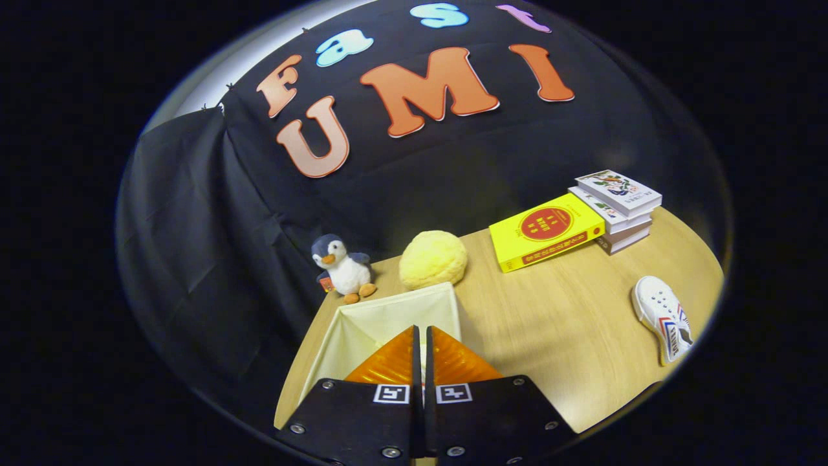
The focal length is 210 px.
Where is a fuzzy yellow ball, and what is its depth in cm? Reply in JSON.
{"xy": [435, 259], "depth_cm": 43.5}
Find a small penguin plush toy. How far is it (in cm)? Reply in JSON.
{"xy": [346, 266], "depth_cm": 56.1}
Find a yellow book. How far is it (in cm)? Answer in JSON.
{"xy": [539, 233], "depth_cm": 42.9}
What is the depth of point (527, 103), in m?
0.463
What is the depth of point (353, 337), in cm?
30.5
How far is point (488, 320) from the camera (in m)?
0.353
